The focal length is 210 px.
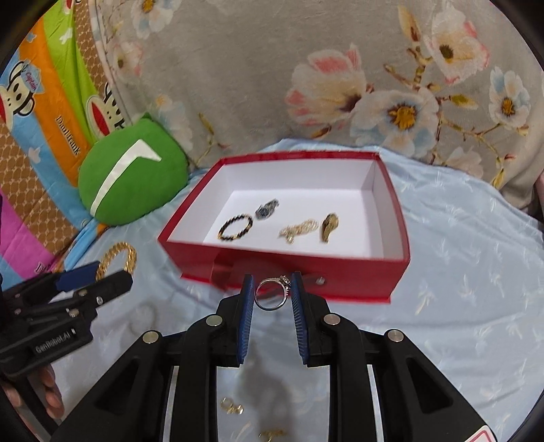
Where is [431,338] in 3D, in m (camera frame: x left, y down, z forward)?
(-0.200, 0.138, 0.182)

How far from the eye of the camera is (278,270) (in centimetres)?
23.9

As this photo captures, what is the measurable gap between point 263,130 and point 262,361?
0.480m

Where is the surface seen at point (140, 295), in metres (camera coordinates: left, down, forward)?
(0.234, 0.117, 0.305)

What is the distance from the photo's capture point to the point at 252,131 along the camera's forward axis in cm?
48.6

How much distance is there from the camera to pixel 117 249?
0.534ft

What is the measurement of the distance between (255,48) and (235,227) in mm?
372

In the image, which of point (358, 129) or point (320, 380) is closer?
point (320, 380)

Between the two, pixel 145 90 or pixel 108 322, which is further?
pixel 145 90

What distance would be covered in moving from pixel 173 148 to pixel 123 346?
20.46 inches

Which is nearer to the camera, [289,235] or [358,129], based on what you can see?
[289,235]

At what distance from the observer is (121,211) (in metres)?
0.473

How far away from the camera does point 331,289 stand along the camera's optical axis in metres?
0.246

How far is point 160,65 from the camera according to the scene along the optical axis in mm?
348

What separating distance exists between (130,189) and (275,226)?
41.8cm

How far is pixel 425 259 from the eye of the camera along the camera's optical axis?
0.896 ft

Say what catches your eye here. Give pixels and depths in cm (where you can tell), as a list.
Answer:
- dark beaded ring (235, 227)
- red box (340, 272): 21.6 cm
- blue cloth (459, 289)
- gold pendant (329, 225): 34.6 cm
- bangle (117, 260)
- silver ring (272, 294)

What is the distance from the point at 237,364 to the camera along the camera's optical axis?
6.6cm
